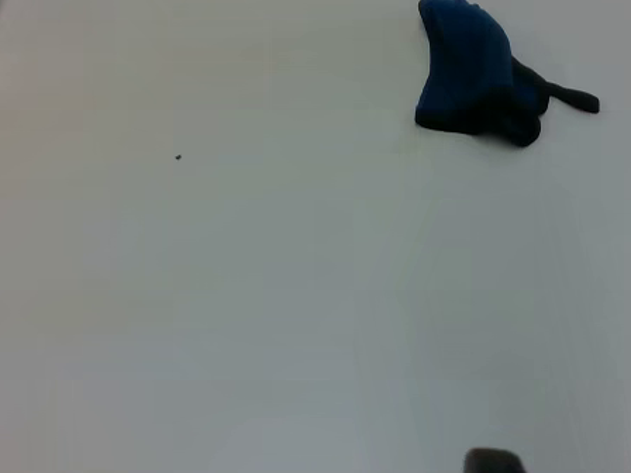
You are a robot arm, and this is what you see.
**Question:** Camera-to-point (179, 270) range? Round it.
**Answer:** 0.55 m

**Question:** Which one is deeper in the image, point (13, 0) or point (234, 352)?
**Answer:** point (13, 0)

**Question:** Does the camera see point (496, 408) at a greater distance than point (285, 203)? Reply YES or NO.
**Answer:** NO

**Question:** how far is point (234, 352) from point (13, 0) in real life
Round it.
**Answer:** 0.36 m

